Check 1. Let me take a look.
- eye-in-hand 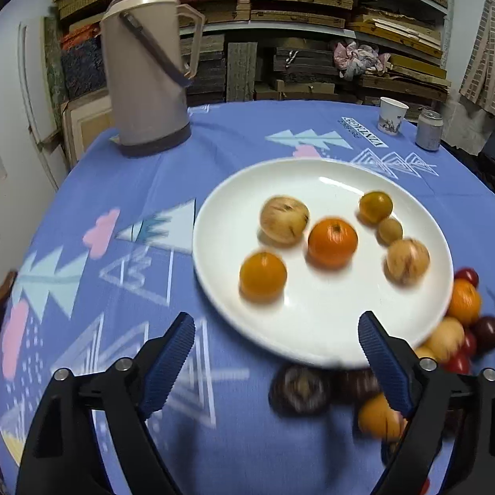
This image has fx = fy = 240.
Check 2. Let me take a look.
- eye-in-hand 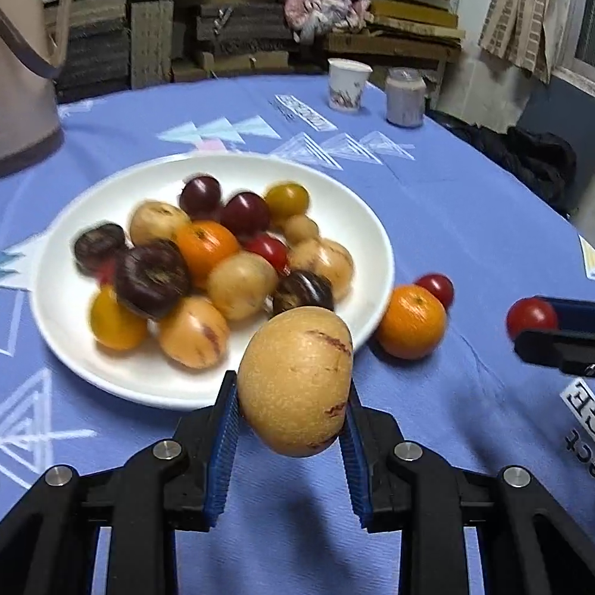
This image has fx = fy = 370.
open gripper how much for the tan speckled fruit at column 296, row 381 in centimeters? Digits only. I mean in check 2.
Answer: 3.2
